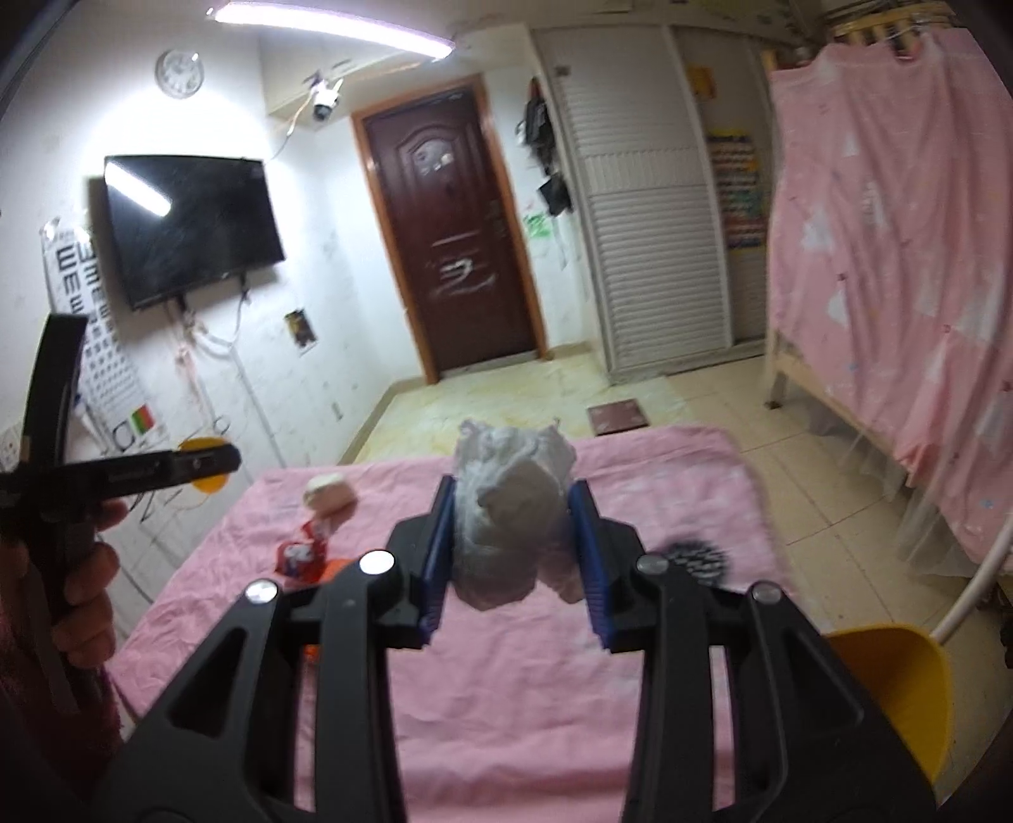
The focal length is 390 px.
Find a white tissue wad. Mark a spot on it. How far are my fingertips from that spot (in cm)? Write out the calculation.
Where the fingertips would meet: pixel (516, 506), depth: about 12.9 cm
White tissue wad: pixel (515, 532), depth: about 9.9 cm
Ahead = object depth - fingertip depth = 9.9 - 12.9 = -3.0 cm
Right of the fingertips: about -0.1 cm
Down from the fingertips: about -0.1 cm
Distance = sqrt(ahead^2 + right^2 + down^2) = sqrt((-3.0)^2 + (-0.1)^2 + (-0.1)^2) = 3.0 cm
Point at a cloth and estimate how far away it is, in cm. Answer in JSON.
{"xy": [515, 718], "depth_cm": 15.6}
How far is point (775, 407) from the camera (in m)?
1.543
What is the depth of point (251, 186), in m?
1.271
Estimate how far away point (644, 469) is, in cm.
31.6
